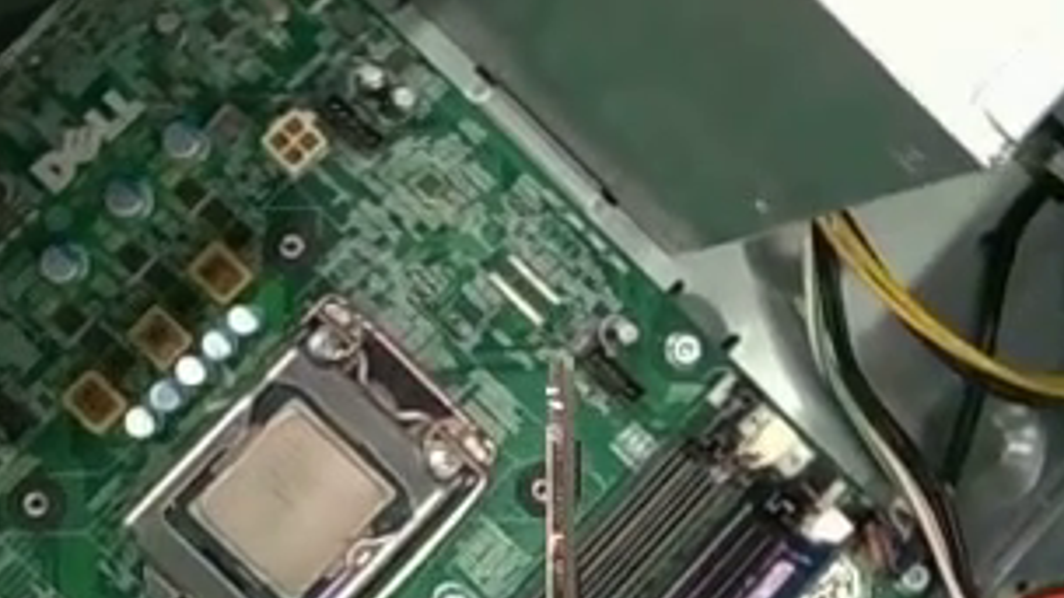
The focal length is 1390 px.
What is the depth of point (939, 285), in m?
0.322
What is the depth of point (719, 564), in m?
0.294
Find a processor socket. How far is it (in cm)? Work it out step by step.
Position in the image: (344, 463)
Opposite edges: (218, 420), (392, 576)
Size in pixels = √((392 - 218)² + (576 - 420)²) = 234 px
Actual size ≈ 4.9 cm
Distance = focal length · actual size / size in pixels = 1390 · 4.9 / 234 = 29.1 cm
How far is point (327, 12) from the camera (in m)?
0.299
